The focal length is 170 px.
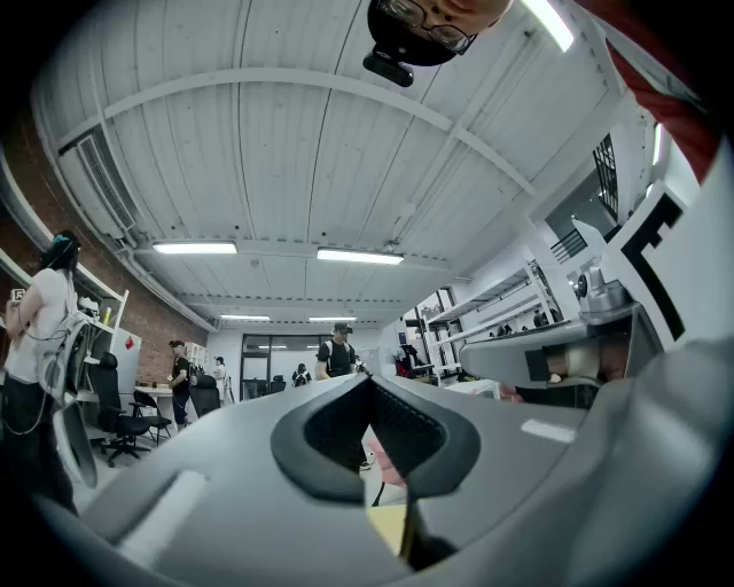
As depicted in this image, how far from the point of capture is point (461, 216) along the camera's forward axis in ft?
6.421

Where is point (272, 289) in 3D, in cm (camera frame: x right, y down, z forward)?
(-156.9, -3.7, 277.7)

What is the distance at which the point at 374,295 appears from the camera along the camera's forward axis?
3.357 meters

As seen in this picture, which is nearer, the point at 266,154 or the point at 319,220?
the point at 266,154

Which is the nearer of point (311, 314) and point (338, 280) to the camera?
point (338, 280)

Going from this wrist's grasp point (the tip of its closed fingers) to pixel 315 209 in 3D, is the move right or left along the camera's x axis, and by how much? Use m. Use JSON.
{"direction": "left", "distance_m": 0.515}

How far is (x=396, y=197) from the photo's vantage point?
170.4 centimetres

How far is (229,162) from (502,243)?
355.6 cm

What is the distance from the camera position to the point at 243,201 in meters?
1.457

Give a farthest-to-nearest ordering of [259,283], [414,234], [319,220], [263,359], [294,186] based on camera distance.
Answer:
[263,359]
[259,283]
[414,234]
[319,220]
[294,186]

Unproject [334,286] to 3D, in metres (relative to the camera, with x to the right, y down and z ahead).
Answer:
(-0.501, -0.096, 2.940)

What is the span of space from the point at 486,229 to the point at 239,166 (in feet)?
10.344

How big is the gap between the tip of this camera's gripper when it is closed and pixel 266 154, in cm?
182.7

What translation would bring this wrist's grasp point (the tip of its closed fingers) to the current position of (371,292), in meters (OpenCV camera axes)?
(0.137, -0.028, 3.162)

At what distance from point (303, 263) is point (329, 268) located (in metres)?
0.399

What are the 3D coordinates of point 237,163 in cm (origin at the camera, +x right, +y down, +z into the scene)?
(-112.9, -115.9, 113.1)

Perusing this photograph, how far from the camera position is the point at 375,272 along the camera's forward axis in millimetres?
2756

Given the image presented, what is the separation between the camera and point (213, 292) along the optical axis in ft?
8.551

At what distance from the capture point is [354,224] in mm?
1950

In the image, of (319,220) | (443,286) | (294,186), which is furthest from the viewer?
(443,286)

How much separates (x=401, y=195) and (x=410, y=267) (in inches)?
51.05

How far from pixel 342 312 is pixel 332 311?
0.237 meters

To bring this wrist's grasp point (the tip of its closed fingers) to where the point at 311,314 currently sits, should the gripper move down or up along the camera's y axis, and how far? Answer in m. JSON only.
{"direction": "down", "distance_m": 0.463}

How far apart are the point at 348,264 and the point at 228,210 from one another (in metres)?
1.673

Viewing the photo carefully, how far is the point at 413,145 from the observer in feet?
4.070

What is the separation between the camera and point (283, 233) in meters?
1.903
